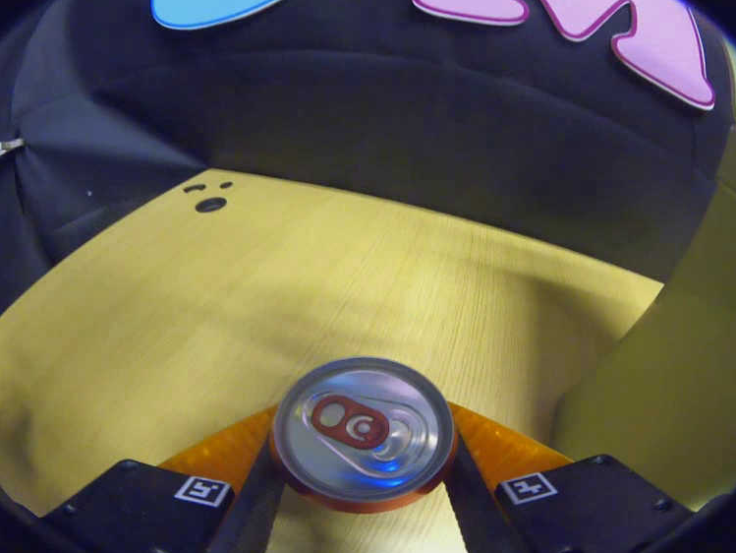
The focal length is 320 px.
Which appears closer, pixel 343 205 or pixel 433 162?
pixel 433 162

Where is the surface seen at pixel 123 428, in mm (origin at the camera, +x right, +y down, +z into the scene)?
(-204, 145, 174)

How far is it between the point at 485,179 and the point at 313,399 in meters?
0.39

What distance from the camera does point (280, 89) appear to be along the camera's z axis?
14.13 inches

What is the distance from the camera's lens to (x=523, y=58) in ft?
0.74

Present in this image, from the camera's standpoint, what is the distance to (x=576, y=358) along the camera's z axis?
0.27 meters

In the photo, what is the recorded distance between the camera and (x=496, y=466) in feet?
0.26

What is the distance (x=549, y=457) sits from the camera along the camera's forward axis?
0.08m

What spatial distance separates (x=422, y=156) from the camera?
0.40 metres

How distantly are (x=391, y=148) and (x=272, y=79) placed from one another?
20.6cm

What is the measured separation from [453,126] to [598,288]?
31.8cm

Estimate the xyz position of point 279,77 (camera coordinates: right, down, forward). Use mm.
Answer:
(-119, -309, 340)

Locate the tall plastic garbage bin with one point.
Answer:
[714,345]

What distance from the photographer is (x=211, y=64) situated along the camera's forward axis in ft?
1.08

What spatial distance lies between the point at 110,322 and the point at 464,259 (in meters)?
0.44

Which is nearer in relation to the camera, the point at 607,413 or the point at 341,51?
the point at 607,413

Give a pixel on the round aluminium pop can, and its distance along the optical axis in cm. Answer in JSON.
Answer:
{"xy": [364, 434], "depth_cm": 9.5}

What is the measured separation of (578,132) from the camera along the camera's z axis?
270 millimetres
